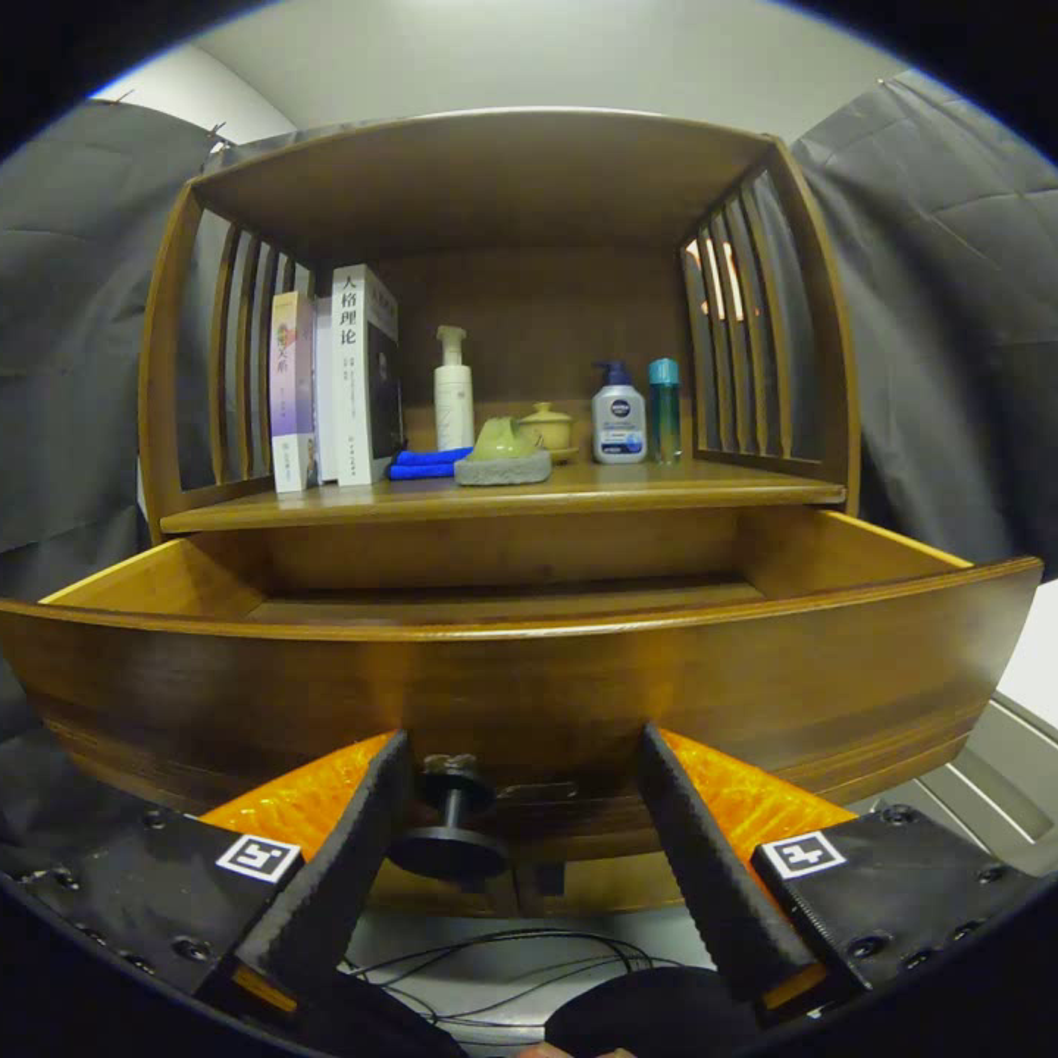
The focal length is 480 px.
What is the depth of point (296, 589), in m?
0.47
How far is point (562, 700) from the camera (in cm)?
13.6
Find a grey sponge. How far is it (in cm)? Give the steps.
Location: (478, 472)
Edges: (454, 476), (550, 464)
Size in the image = √((550 - 454)² + (476 - 464)²) = 97 px
True size ≈ 7.8 cm
Distance from the camera = focal length × true size / size in the image = 480 × 7.8 / 97 = 38.6 cm
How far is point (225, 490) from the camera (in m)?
0.40
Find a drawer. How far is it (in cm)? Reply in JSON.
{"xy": [764, 626], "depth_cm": 13.3}
